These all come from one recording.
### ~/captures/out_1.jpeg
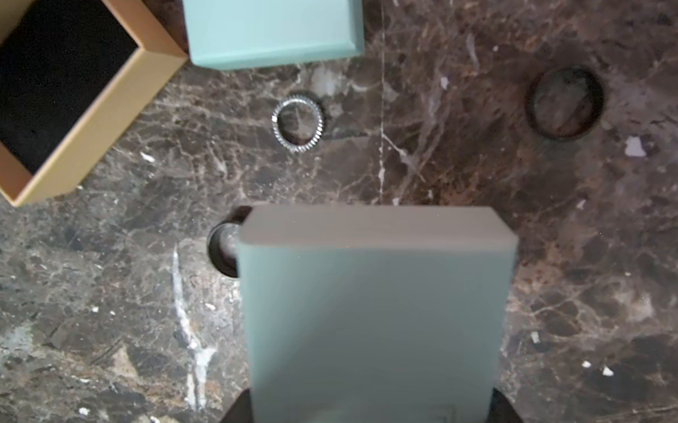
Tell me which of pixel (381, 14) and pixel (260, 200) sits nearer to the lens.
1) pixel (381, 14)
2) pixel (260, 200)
1)
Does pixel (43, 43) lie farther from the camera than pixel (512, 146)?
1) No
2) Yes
2)
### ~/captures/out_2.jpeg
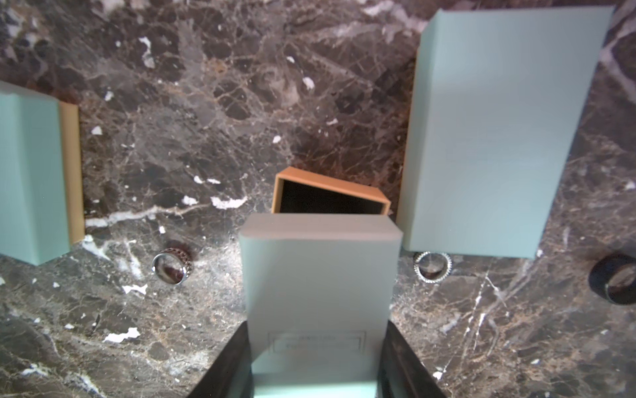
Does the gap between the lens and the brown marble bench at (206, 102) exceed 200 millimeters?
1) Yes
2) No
2)
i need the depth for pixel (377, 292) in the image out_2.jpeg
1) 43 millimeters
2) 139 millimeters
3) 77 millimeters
3)
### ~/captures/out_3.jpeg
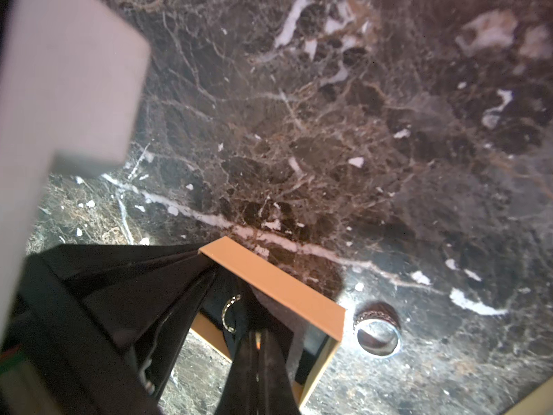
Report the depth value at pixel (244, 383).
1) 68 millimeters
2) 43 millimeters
1)
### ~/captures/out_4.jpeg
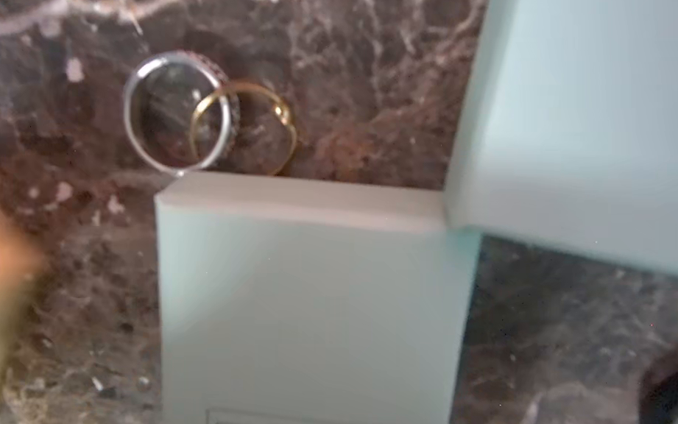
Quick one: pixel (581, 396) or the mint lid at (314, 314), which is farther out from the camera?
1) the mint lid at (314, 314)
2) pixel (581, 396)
2)
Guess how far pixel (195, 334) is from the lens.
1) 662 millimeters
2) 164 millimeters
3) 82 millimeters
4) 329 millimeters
3)
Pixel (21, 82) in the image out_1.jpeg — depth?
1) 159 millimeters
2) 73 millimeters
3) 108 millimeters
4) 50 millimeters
1)
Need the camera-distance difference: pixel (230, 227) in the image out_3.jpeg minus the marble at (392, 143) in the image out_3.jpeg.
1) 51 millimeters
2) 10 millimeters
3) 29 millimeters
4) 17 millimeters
3)
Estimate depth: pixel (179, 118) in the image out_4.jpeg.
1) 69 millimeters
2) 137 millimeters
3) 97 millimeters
3)
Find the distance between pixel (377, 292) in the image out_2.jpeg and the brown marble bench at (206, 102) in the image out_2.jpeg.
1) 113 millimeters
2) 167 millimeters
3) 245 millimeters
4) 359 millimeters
1)
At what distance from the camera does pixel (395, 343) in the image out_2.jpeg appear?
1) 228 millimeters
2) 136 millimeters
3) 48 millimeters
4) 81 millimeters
4)
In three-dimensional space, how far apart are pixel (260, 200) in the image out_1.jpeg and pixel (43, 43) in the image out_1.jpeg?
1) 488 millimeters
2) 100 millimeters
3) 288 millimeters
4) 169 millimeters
2)
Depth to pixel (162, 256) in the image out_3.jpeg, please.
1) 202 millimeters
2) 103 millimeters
2)
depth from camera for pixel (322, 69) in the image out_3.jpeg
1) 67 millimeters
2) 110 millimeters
2)
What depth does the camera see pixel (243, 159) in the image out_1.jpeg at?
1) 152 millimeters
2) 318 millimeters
1)
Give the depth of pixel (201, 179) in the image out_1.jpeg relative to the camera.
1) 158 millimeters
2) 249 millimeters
1)
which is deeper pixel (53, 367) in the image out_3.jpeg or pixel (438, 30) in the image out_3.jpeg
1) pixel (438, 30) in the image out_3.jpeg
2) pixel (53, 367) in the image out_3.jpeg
1)
